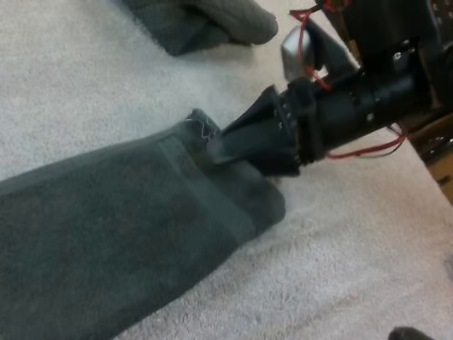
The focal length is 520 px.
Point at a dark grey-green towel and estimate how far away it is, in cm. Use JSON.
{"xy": [51, 259], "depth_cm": 38.0}
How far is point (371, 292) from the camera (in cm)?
49.2
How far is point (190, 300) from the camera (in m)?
0.420
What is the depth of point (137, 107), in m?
0.492
